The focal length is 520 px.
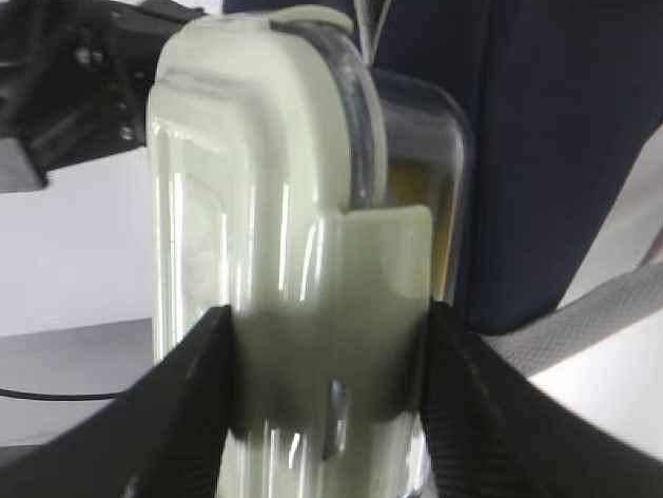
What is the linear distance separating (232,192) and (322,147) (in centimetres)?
2.6

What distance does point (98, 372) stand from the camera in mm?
776

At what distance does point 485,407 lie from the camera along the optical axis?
7.9cm

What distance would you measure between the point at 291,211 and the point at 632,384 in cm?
29.2

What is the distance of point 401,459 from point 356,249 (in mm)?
52

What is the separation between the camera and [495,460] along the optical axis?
7.5cm

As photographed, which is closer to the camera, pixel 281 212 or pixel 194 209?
pixel 281 212

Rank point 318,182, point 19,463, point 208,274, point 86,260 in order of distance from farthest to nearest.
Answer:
point 86,260
point 208,274
point 318,182
point 19,463

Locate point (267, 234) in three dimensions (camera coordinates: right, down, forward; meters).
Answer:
(-0.012, -0.003, 0.097)

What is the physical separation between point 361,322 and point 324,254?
0.048 feet

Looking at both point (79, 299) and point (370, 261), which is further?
point (79, 299)

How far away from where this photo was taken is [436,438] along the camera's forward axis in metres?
0.11

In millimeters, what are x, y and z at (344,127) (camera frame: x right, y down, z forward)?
(2, -21, 88)

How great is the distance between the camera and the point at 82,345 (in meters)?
0.78

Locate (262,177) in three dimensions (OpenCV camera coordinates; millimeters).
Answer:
(-13, -13, 94)

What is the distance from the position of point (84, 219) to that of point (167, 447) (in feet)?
2.32

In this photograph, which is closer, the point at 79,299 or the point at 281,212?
the point at 281,212

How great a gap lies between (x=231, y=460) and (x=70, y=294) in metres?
0.73

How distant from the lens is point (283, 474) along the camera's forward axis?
10.9 cm

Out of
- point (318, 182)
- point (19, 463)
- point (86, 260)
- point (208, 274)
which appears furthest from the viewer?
point (86, 260)

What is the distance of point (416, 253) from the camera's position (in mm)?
97

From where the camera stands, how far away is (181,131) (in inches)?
4.95

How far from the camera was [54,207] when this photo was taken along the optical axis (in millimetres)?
683
